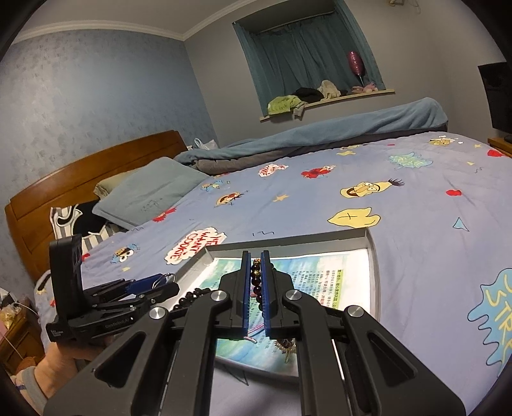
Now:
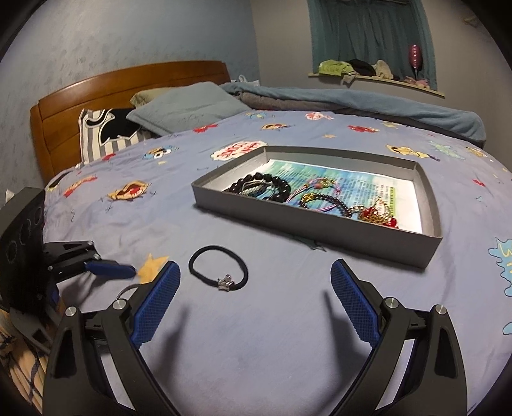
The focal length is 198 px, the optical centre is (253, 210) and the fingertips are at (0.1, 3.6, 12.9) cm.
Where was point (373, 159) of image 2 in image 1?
[317, 239]
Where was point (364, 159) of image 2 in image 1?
[306, 242]
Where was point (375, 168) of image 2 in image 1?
[320, 247]
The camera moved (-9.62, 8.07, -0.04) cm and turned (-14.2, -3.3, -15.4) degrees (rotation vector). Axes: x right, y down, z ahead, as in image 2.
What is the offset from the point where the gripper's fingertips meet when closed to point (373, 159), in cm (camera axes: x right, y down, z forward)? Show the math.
Match in image 1: (317, 239)
Lens distortion: too large to triangulate
Estimated depth ≈ 26.7 cm
Right of the camera ≈ 19.3 cm
Down from the camera ≈ -8.1 cm
Offset = (right, down, depth) - fingertips = (19.3, -8.1, 26.7) - (0.1, 3.6, 12.9) = (19.2, -11.7, 13.8) cm
If I closed now, would that point be between the fingertips? no
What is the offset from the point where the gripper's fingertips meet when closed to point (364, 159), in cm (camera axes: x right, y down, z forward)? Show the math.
Match in image 1: (306, 242)
Lens distortion: too large to triangulate
Estimated depth ≈ 27.8 cm
Right of the camera ≈ 18.0 cm
Down from the camera ≈ -8.2 cm
Offset = (right, down, depth) - fingertips = (18.0, -8.2, 27.8) - (0.1, 3.6, 12.9) = (17.9, -11.8, 14.9) cm
If I closed now, would that point be between the fingertips? no
